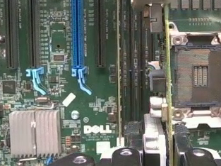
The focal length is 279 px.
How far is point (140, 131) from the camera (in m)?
0.141
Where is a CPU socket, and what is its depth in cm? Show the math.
Pixel: (198, 72)
Opposite edges: (204, 32), (205, 124)
Size in the image = √((205 - 204)² + (124 - 32)²) = 92 px
Actual size ≈ 8.6 cm
Depth = focal length × actual size / size in the image = 279 × 8.6 / 92 = 26.1 cm
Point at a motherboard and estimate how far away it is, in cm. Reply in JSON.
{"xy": [57, 86], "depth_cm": 26.4}
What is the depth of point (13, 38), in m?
0.256
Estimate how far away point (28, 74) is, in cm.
24.8
